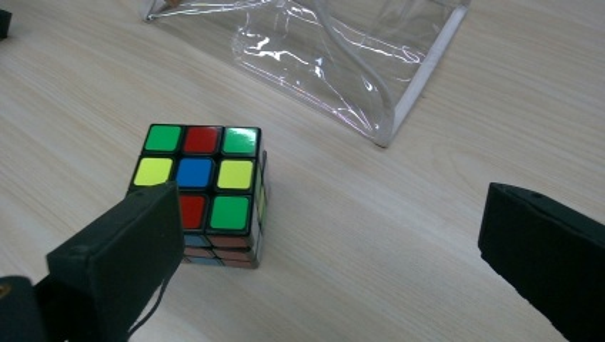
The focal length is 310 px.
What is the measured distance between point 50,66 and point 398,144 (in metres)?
0.28

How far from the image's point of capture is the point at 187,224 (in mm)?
127

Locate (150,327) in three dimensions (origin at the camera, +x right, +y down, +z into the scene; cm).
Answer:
(-7.7, 8.0, 15.7)

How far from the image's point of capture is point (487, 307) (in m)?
0.17

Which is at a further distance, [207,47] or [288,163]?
[207,47]

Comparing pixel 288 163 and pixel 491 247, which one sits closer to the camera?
pixel 491 247

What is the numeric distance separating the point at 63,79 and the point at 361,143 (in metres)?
0.24

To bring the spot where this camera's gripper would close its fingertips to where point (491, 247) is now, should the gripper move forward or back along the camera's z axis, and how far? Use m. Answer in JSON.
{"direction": "back", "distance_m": 0.029}

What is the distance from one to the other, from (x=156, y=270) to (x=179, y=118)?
0.17 metres

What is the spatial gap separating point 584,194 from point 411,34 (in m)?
0.18

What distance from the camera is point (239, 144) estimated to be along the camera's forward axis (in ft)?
0.48

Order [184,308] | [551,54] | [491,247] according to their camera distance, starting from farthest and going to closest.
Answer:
[551,54] > [184,308] > [491,247]

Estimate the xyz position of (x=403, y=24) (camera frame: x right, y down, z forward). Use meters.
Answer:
(0.095, -0.138, 0.291)

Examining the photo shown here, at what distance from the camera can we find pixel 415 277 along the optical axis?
0.573 ft

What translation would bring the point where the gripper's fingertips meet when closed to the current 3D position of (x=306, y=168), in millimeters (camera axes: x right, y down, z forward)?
(-6, -8, 95)

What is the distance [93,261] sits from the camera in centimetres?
5.3

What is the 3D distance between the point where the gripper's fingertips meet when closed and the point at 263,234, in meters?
0.08

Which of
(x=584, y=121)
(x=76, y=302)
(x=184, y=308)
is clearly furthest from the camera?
(x=584, y=121)

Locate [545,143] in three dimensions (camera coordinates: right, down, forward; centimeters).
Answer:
(17.9, -2.0, 22.6)

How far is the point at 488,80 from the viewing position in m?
0.26

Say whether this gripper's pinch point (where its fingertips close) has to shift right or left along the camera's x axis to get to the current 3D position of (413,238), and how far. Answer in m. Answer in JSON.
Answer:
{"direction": "right", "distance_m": 0.058}

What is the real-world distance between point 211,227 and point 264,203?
51 mm

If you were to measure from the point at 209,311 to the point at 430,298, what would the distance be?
11.9 cm

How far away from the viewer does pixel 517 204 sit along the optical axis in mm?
74

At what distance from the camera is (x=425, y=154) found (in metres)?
0.22

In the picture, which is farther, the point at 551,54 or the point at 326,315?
the point at 551,54

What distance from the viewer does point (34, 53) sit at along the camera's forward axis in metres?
0.26
